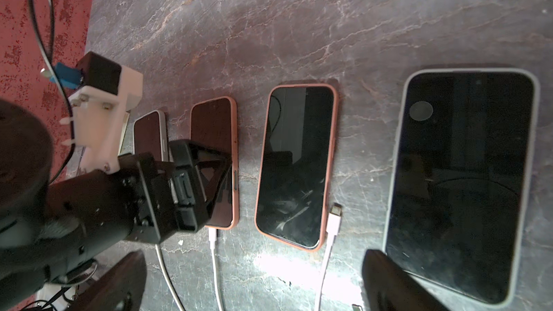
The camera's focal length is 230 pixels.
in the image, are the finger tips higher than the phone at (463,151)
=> No.
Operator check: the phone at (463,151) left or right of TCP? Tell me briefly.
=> Right for the phone at (463,151).
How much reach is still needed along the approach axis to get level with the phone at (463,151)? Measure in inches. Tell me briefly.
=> 3.3 in ahead.
